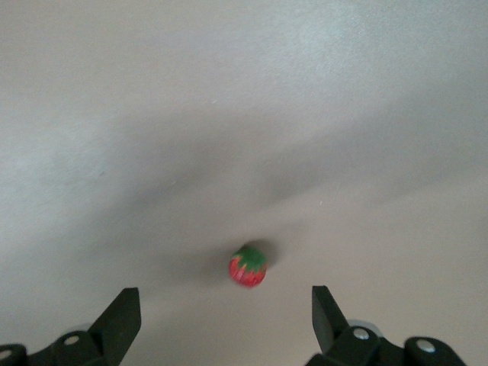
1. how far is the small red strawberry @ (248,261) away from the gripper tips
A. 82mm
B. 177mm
A.
